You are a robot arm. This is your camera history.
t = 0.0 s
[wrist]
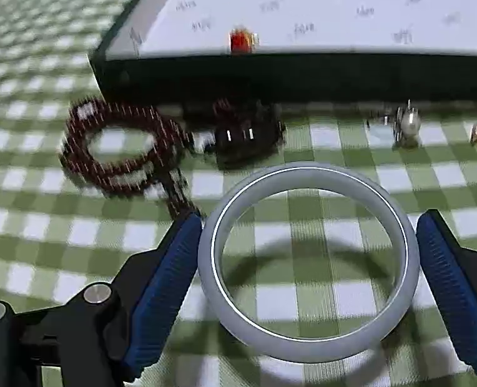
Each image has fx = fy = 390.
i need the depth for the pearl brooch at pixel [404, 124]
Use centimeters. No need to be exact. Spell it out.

Seventeen centimetres.

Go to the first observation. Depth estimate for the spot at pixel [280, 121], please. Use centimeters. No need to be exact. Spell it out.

Nineteen centimetres.

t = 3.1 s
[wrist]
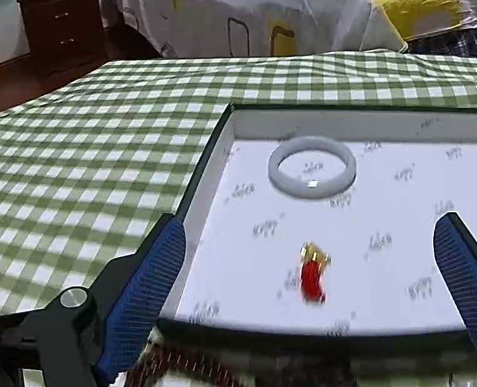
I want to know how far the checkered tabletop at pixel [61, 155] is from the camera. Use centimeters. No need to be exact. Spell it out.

Thirty-six centimetres.

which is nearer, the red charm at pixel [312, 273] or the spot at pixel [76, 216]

The red charm at pixel [312, 273].

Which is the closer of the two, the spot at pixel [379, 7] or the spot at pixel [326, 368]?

The spot at pixel [326, 368].

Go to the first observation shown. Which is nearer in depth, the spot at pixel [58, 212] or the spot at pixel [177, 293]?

The spot at pixel [177, 293].

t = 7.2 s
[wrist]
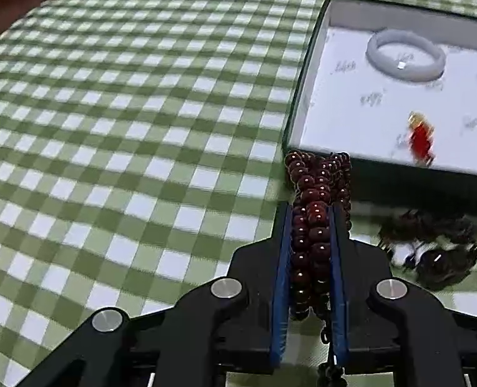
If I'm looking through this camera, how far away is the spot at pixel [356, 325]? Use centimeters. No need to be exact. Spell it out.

Seven centimetres.

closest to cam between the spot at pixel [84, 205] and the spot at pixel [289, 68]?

The spot at pixel [84, 205].

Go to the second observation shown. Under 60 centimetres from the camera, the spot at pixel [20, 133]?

Yes.

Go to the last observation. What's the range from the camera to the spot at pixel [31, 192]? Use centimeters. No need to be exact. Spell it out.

Twenty-two centimetres.

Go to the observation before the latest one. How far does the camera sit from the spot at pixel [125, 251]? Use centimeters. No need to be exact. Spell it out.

Twenty-six centimetres.

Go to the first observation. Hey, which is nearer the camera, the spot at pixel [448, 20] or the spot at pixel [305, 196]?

The spot at pixel [305, 196].

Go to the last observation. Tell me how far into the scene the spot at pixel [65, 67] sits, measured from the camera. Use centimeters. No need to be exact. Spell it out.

Thirty-one centimetres.

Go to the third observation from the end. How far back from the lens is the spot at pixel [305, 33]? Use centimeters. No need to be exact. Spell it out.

Twenty-five centimetres.

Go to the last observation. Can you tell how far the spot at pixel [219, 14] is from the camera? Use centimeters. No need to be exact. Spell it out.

Thirty-five centimetres.

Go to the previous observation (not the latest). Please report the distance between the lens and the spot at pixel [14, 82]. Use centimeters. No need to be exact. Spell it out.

One hundred eighty-eight centimetres.

